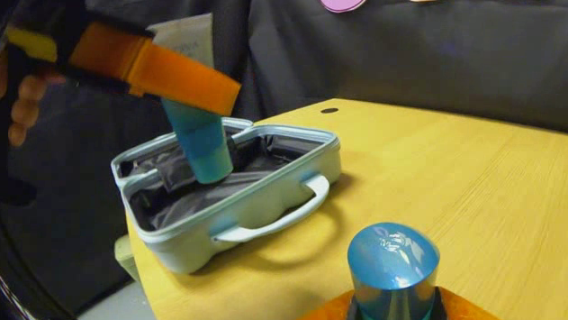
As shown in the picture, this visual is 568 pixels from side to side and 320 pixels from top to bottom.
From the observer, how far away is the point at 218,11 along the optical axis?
1.124 meters

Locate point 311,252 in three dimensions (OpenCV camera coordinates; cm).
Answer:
(2.8, 13.0, 34.5)

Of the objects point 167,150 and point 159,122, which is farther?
point 159,122

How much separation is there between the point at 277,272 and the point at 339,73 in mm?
836

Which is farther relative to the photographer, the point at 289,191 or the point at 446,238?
the point at 289,191

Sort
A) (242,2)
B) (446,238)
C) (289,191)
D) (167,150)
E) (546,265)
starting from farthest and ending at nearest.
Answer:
1. (242,2)
2. (167,150)
3. (289,191)
4. (446,238)
5. (546,265)

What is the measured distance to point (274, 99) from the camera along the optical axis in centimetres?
129.2

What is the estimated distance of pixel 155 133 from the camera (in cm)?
128.0

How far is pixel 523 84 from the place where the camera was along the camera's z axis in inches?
20.02

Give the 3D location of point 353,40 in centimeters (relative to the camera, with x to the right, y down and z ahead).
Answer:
(19.6, -44.5, 85.9)

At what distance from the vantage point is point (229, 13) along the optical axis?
115.0cm

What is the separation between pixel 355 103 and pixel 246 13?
74.0 centimetres

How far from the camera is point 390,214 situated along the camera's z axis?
368 mm

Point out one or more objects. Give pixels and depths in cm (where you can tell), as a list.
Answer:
- squeeze tube (194, 123)
- wooden table (541, 214): 27.4 cm
- blue-topped bottle (392, 294): 8.7 cm

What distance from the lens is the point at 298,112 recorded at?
0.980 metres

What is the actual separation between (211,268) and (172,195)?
0.213 metres

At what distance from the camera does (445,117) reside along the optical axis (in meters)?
0.680

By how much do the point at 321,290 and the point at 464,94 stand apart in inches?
26.80
